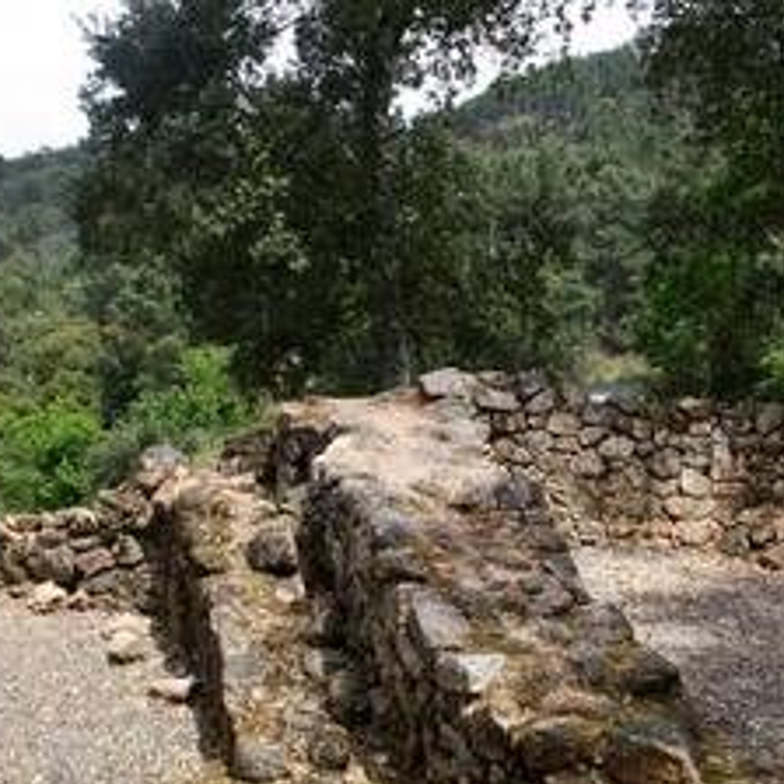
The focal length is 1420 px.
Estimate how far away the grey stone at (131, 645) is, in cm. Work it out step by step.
Edges: (106, 646), (152, 646)
Physical span: about 34.5 cm
Span in the image = 152 - 106 = 46 px
Distance = focal length * physical span / span in the image = 1420 * 34.5 / 46 = 1065.0 cm
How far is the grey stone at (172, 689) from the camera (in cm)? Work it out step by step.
Edges: (147, 692), (195, 688)
Physical span: about 32.4 cm
Span in the image = sqrt((195 - 147)^2 + (692 - 688)^2) = 48 px
Distance = focal length * physical span / span in the image = 1420 * 32.4 / 48 = 958.5 cm
